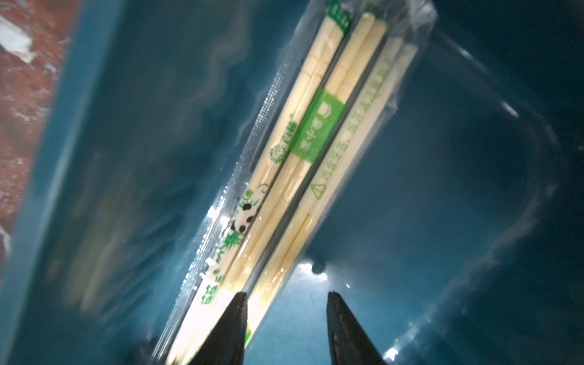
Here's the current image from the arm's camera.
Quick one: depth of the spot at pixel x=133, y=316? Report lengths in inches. around 4.0 in
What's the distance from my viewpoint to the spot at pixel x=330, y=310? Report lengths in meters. around 0.088 m
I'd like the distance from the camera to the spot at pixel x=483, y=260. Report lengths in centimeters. around 10.1 cm
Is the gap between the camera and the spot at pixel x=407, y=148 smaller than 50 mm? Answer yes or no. no
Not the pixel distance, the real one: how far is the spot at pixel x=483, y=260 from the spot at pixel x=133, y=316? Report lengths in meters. around 0.175 m
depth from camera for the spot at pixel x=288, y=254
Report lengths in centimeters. around 10.2 cm
